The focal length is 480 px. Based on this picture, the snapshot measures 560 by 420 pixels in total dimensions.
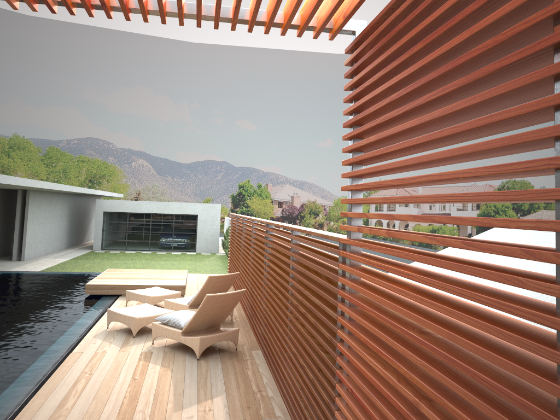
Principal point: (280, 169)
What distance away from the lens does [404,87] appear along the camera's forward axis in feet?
8.20

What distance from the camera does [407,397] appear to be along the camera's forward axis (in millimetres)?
2112

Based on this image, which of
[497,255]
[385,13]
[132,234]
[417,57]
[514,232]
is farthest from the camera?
[132,234]

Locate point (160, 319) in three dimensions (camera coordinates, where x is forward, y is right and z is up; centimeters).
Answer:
(660, -163, -205)

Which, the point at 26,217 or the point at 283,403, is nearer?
the point at 283,403

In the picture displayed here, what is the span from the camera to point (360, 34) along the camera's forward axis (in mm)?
3000

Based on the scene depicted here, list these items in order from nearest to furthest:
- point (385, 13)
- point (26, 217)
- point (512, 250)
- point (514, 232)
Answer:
1. point (512, 250)
2. point (385, 13)
3. point (514, 232)
4. point (26, 217)

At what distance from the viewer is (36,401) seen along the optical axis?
181 inches

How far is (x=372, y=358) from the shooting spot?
2573 millimetres

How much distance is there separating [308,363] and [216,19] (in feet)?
8.91

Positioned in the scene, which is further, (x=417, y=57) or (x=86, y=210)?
(x=86, y=210)

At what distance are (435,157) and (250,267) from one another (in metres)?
6.77

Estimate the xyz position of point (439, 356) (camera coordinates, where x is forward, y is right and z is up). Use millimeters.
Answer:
(1852, 613, -716)

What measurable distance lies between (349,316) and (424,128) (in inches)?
56.3

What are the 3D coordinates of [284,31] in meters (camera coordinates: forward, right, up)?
(3.19, 0.03, 0.91)

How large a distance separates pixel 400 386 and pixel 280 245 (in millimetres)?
3666

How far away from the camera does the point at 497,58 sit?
5.69ft

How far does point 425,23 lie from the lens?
83.3 inches

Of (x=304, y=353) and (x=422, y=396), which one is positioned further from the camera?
(x=304, y=353)

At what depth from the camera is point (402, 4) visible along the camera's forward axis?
238 cm

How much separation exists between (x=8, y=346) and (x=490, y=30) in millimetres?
6904

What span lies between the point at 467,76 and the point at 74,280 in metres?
11.9

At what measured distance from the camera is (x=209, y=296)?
603cm
